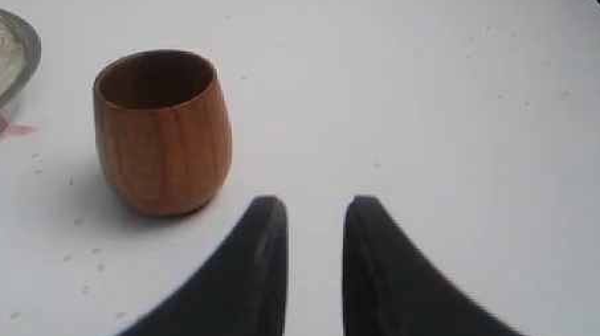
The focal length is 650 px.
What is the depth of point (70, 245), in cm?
36.3
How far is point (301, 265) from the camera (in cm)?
35.1
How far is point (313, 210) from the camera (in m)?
0.387
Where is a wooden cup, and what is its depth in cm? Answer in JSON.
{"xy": [162, 114], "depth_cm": 33.9}
